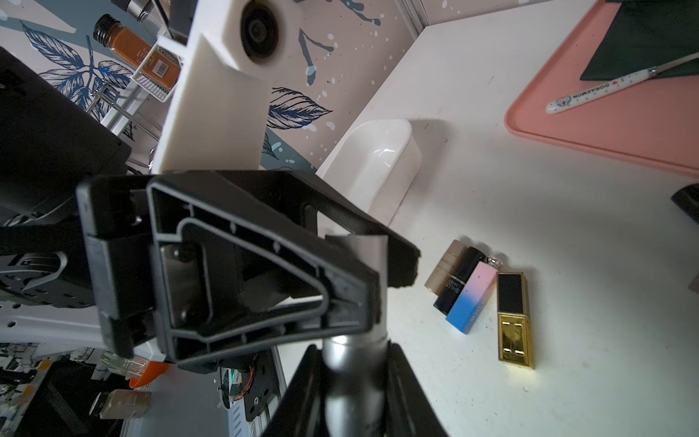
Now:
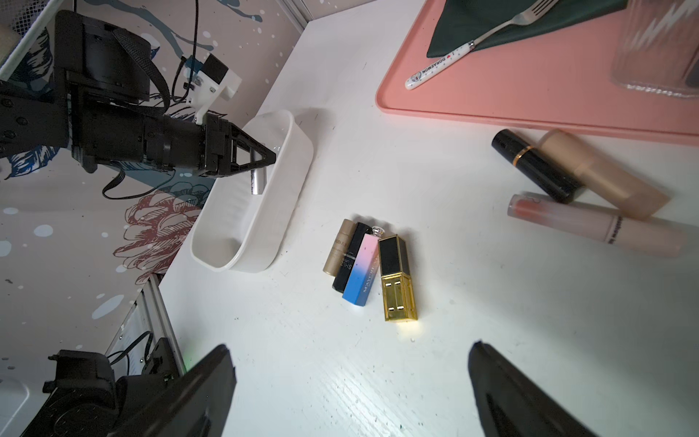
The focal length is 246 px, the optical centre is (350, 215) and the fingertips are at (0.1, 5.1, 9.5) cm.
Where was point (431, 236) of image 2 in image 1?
[560, 283]
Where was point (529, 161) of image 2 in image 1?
out of view
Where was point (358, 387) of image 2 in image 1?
[452, 414]
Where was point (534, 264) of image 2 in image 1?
out of view
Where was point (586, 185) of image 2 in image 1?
out of view
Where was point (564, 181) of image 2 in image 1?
out of view
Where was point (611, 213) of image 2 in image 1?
out of view
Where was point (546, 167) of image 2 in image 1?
out of view
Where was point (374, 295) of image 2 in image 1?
[481, 326]
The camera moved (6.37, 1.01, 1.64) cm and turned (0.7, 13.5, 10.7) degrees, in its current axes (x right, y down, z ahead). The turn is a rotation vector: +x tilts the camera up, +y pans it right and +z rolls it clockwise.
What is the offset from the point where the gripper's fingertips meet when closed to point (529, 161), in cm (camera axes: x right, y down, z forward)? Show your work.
In image 1: out of view, so can't triangulate
Depth ≈ 20.7 cm
Right of the camera ≈ 15.1 cm
Down from the camera ≈ -4.3 cm
From the fingertips = (right, down, depth) − fingertips = (15.1, -4.3, 20.7) − (0.1, 5.1, 9.5) = (15.0, -9.4, 11.2) cm
Would the fingertips close on that exact spot? no
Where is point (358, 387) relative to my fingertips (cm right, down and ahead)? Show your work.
In image 1: (452, 414)
Lens distortion: small
Without the rotation = (452, 414) rotated by (-0.7, -13.5, -10.7) degrees = (422, 387)
Disparity in x = 422 − 358 = 64 px
Pixels from centre = 422 − 350 = 72 px
Depth = (focal length × move right − pixels from centre × move ahead) / disparity = (246 × 6.37 − 72 × 1.64) / 64 = (1567.02 − 118.08) / 64 = 1448.94 / 64 = 22.6 cm
Right of the camera ≈ 0.7 cm
Down from the camera ≈ 14.7 cm
From the fingertips = (right, down, depth) − fingertips = (0.7, 14.7, 22.6) − (0.1, 5.1, 9.5) = (0.6, 9.6, 13.1) cm
Would the fingertips close on that exact spot? no
